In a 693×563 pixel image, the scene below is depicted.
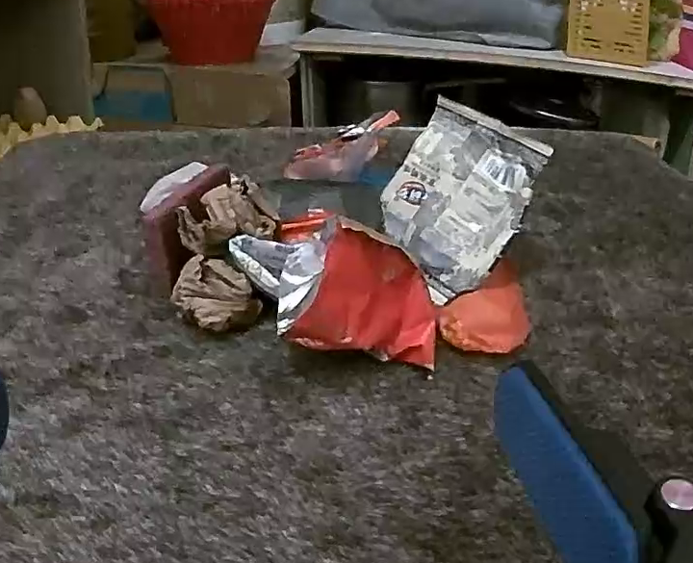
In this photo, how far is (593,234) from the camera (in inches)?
17.39

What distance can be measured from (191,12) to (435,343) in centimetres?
78.9

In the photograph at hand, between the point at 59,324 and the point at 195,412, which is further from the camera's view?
the point at 59,324

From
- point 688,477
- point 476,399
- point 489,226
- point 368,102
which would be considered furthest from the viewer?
point 368,102

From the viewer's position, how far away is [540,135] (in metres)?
0.65

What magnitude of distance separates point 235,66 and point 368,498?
82.5 centimetres

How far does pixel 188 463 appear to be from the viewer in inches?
9.53

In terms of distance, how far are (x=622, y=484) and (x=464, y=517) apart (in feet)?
0.51

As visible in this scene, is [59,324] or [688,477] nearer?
[688,477]

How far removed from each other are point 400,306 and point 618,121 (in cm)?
95.4

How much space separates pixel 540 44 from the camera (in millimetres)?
963

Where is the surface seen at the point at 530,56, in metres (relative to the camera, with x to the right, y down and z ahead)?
(0.319, -0.361, 0.910)

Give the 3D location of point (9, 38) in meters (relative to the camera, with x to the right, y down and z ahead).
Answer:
(-0.578, -0.416, 0.846)

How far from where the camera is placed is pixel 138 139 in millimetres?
585

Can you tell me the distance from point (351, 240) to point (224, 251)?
90mm

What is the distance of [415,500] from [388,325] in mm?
94

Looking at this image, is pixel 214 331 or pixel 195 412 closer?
pixel 195 412

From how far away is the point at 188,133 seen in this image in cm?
59.9

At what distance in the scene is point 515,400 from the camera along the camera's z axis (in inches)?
4.33

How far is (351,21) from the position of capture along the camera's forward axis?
1102 mm

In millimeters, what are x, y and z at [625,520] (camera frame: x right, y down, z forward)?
(41, 35, 74)

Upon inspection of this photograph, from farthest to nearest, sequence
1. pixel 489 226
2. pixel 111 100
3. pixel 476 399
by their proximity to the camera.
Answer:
pixel 111 100
pixel 489 226
pixel 476 399

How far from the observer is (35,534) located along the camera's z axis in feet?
0.64
